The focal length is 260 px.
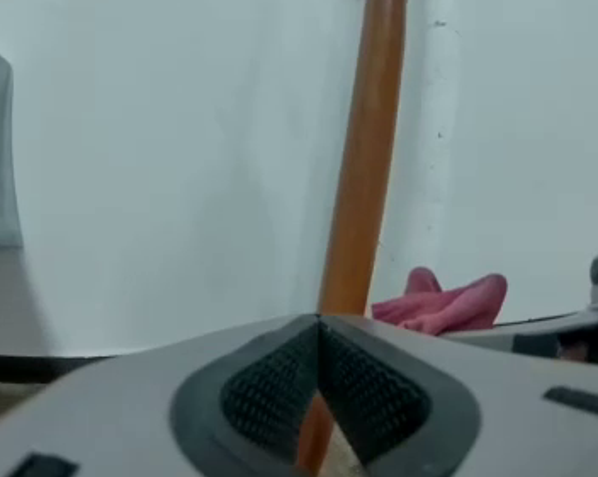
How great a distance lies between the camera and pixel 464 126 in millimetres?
478

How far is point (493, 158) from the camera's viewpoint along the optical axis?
1.483 feet

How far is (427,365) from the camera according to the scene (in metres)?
0.07

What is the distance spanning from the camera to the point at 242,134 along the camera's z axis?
1.899 feet

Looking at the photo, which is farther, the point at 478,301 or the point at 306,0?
the point at 306,0

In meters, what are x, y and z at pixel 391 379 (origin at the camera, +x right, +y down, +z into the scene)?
(0.026, 0.041, 0.068)

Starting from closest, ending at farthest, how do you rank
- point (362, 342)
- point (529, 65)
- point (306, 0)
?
point (362, 342) < point (529, 65) < point (306, 0)

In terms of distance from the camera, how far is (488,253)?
48.3 centimetres

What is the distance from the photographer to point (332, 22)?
0.64 meters

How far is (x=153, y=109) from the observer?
44.2cm

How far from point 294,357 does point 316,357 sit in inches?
0.70

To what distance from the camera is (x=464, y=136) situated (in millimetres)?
481

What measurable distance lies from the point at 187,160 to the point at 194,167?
2.1 cm

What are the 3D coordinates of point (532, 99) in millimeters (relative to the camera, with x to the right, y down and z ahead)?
(526, -294, 383)

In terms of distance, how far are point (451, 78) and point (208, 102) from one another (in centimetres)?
54.7

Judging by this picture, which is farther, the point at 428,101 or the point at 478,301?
the point at 428,101

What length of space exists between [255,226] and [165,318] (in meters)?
0.32

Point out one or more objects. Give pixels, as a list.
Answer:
- pole [371, 97]
